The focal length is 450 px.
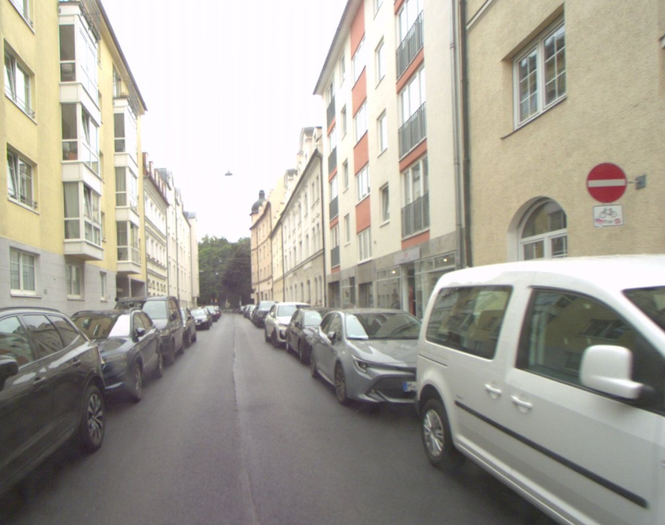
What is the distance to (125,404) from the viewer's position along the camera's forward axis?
656cm

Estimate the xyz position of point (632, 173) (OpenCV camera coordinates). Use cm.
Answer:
(408, -120, 784)

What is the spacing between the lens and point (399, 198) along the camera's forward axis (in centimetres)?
1700

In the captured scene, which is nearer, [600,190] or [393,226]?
[600,190]

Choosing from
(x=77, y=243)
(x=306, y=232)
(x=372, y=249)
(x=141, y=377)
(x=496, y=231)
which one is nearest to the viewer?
(x=141, y=377)

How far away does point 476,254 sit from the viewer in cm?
1196

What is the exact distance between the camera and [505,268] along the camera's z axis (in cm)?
1083

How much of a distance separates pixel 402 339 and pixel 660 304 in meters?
5.87

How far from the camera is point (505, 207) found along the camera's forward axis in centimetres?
1096

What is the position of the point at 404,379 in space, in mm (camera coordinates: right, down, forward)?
(874, 1554, 6217)

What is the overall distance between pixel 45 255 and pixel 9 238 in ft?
7.12

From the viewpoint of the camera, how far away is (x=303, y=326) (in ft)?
44.4

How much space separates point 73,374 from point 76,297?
1281cm

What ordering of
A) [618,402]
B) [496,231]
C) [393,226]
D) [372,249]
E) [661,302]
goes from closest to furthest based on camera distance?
[618,402] → [661,302] → [496,231] → [393,226] → [372,249]

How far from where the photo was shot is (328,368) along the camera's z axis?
7.61 metres

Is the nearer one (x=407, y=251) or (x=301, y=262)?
(x=407, y=251)

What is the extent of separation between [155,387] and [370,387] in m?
5.19

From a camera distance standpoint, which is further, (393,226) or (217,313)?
(217,313)

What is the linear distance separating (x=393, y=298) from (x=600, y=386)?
17076 millimetres

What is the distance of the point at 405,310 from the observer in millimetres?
16768

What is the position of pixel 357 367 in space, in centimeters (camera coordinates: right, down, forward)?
(29, 146, 643)

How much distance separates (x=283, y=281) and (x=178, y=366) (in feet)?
132

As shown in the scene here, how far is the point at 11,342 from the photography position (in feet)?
11.0
